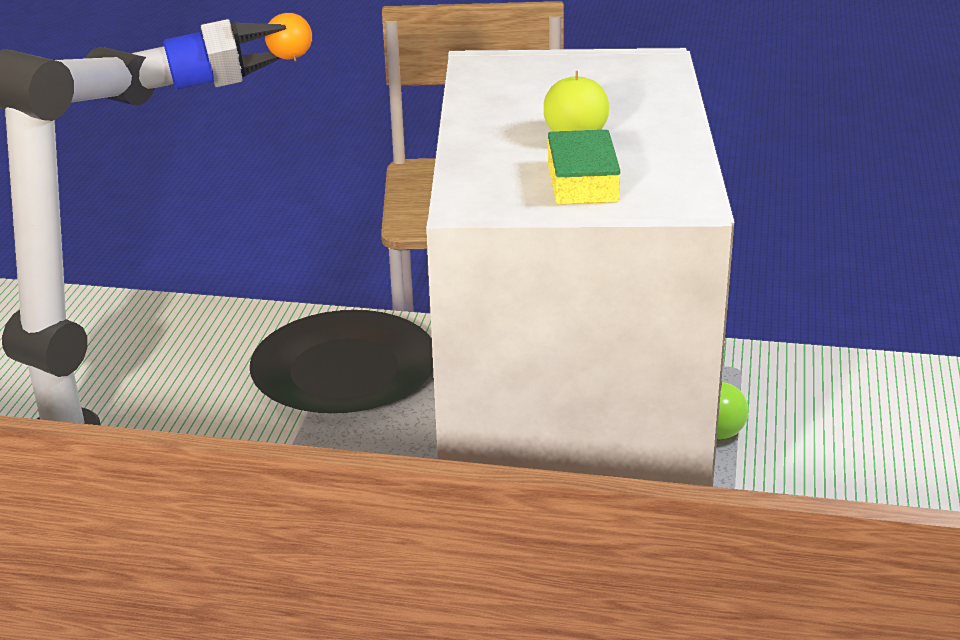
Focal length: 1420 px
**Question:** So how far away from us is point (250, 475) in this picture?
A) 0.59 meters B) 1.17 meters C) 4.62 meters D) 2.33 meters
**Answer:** B) 1.17 meters

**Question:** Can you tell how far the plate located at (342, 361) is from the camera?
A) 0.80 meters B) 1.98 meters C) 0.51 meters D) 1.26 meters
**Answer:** B) 1.98 meters

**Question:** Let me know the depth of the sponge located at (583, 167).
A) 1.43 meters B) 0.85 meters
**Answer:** A) 1.43 meters

